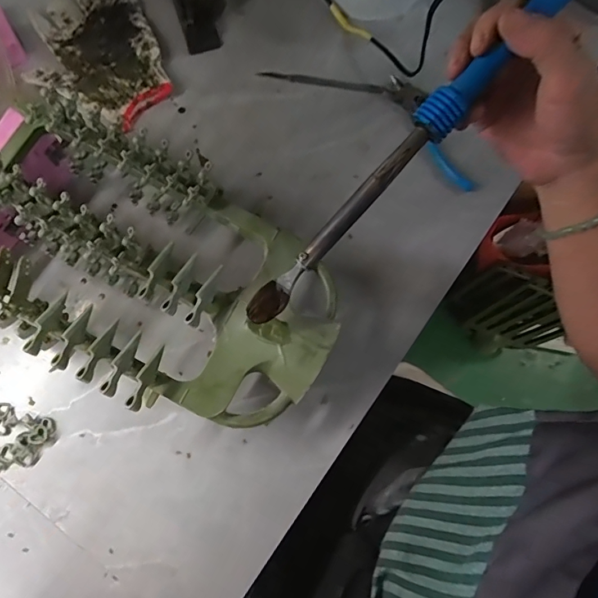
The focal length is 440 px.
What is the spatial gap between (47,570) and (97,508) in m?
0.067

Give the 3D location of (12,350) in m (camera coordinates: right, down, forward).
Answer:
(-0.283, 0.051, 0.403)

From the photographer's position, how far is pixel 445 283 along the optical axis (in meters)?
0.457

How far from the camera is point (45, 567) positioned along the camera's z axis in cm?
34.4

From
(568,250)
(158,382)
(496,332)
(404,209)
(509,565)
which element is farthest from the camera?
(496,332)

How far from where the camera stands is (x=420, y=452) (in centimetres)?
43.7

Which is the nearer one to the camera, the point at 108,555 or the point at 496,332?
the point at 108,555

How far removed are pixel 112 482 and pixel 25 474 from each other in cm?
8.4

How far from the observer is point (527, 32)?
285mm

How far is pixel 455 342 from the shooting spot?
121.3 centimetres

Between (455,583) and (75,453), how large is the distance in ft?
1.073

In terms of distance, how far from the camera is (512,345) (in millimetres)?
1169

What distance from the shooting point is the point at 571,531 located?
23.3 cm

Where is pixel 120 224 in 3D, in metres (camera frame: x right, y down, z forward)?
(-0.189, -0.078, 0.452)

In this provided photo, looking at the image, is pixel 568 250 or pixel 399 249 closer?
pixel 568 250

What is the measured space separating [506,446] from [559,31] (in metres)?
0.263

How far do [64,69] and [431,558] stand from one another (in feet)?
2.041

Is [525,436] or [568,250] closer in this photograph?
[525,436]

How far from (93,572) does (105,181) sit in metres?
0.375

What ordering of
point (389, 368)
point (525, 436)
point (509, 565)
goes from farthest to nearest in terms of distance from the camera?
point (389, 368) > point (525, 436) > point (509, 565)

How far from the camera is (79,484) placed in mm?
365

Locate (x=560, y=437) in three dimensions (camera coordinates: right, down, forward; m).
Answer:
(0.161, 0.088, 0.285)

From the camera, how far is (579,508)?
24.0 centimetres
